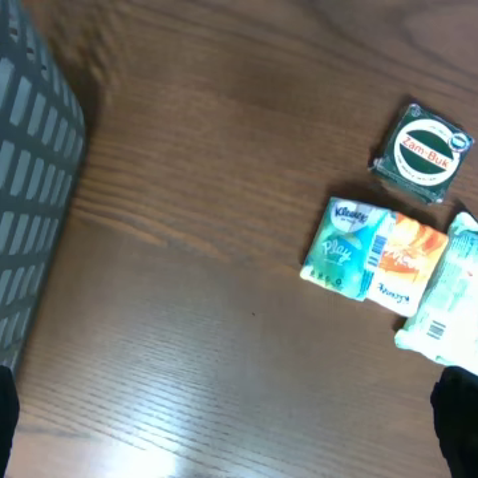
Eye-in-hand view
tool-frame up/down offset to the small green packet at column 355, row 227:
7.0 centimetres down
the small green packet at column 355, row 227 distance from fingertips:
27.3 centimetres
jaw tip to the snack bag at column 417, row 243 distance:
30.4 centimetres
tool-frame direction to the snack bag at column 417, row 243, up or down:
down
